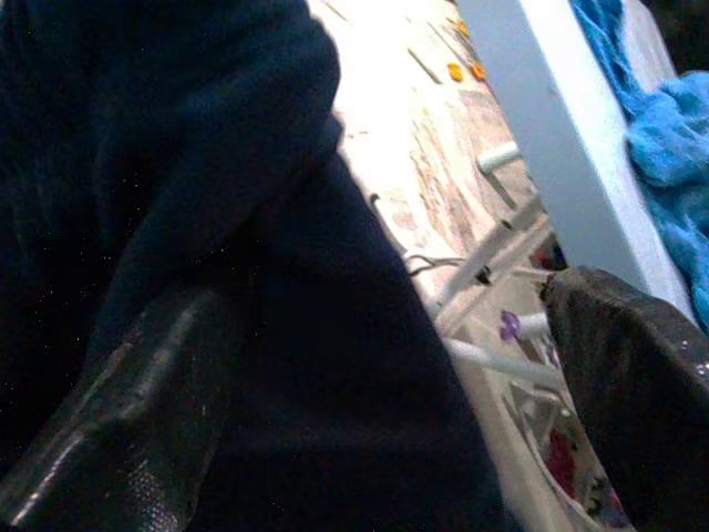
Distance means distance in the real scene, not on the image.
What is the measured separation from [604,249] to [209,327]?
31.7cm

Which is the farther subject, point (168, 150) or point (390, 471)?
point (390, 471)

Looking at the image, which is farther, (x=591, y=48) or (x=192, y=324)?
(x=591, y=48)

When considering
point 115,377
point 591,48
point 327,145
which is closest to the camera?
point 115,377

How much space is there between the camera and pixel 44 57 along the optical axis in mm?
86

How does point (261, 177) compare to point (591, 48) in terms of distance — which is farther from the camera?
point (591, 48)

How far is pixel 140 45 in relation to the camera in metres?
0.076

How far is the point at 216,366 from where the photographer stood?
0.076 metres

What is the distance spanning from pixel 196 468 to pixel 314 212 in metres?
0.049

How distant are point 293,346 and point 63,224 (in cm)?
5.4

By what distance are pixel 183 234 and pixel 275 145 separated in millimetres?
22

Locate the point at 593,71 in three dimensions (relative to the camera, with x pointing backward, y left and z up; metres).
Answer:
(-0.396, -0.212, 0.170)

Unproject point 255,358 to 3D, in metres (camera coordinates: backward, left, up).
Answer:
(-0.097, 0.021, -0.021)

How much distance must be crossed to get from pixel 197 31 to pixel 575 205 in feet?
1.020

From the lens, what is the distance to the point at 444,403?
0.345 feet

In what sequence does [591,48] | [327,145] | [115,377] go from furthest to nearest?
[591,48], [327,145], [115,377]

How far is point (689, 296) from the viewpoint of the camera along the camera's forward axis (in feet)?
1.197

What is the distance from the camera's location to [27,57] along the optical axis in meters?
0.088

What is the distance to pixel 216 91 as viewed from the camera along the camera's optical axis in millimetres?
73

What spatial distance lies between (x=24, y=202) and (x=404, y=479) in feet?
0.345

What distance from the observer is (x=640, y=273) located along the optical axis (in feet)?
1.014

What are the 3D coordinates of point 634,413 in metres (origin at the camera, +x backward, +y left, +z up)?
(-0.069, -0.043, -0.023)

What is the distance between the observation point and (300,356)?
99 mm
